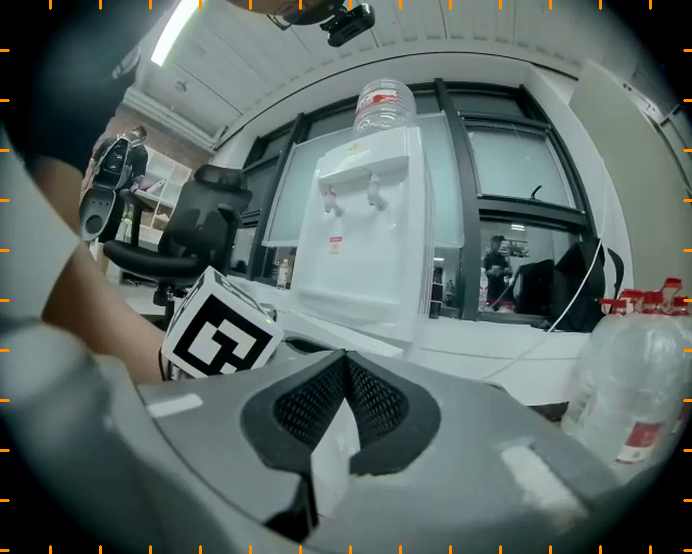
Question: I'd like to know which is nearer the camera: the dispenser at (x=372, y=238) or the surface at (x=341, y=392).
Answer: The surface at (x=341, y=392)

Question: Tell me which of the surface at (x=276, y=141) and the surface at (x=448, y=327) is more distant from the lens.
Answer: The surface at (x=276, y=141)

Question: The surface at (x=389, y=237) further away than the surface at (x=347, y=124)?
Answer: No

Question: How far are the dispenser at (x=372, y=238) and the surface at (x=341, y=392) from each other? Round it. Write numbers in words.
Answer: Twenty-eight centimetres

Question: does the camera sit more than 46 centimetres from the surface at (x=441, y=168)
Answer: Yes

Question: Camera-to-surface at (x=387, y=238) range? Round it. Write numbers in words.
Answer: Thirty centimetres

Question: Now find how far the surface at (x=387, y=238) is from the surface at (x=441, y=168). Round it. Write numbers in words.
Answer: One hundred two centimetres

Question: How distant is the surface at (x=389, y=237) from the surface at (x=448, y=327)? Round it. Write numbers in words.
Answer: Forty-six centimetres

